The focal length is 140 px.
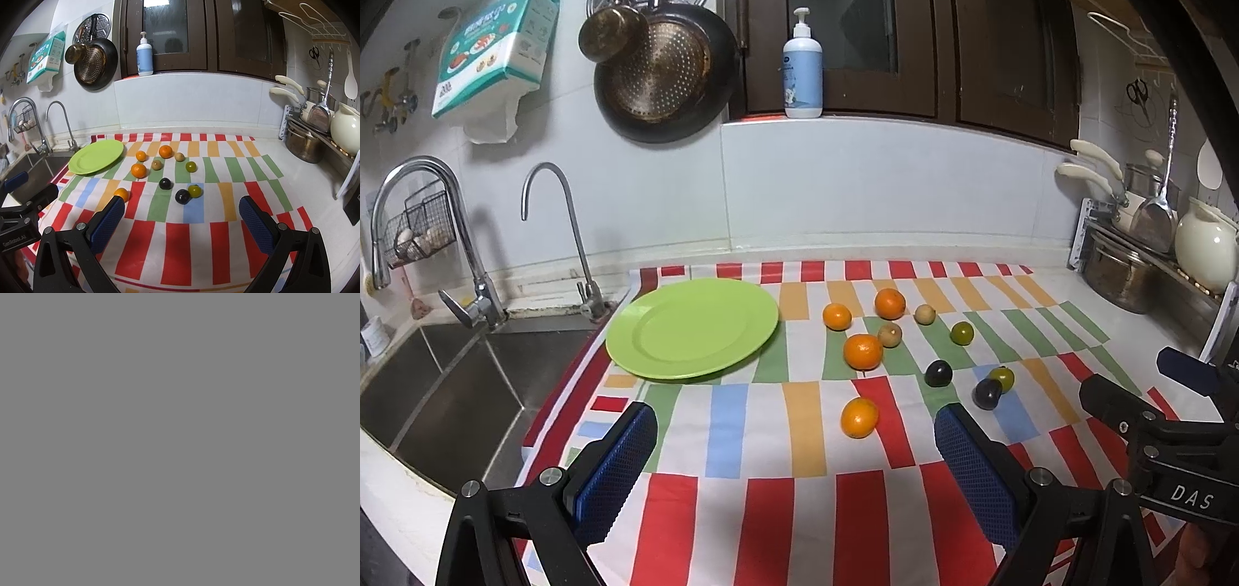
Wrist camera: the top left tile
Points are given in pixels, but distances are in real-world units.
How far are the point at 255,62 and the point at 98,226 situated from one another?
686 millimetres

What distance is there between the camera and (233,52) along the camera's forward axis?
429mm

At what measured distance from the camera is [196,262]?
0.165 metres

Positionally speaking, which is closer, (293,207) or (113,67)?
(293,207)

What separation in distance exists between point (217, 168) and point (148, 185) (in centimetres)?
18.8

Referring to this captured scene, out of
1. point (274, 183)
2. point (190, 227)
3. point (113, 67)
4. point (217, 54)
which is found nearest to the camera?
point (190, 227)

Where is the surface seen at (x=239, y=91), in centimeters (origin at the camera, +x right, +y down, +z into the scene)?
(21.9, -24.2, 46.1)

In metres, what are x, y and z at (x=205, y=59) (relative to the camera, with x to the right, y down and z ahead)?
(0.093, -0.384, 0.456)

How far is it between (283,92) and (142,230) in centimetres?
61.7

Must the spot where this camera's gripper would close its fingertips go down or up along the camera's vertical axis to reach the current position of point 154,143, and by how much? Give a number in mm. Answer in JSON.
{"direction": "up", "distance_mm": 79}

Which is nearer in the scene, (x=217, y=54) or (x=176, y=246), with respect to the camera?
(x=176, y=246)

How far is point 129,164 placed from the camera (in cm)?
39.6

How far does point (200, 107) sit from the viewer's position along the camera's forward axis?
1.654 ft

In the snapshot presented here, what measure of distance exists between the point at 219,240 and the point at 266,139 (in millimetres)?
494

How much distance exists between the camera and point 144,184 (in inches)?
12.71

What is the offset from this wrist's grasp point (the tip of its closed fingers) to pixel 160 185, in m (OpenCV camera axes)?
(-0.050, 0.030, 0.174)

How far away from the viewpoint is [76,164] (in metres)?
0.373

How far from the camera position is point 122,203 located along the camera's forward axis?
101 mm

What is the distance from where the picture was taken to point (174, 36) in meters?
0.412

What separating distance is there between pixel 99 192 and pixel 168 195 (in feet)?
0.575

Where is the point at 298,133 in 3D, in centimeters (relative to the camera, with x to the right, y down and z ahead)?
(43.1, -8.0, 37.6)

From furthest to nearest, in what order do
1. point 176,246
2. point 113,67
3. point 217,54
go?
point 217,54, point 113,67, point 176,246

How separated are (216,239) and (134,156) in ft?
1.135

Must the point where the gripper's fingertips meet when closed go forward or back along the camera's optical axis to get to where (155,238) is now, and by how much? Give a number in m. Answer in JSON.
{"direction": "forward", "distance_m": 0.075}

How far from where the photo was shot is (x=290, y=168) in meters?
0.347

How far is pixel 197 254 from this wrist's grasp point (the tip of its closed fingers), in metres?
0.132
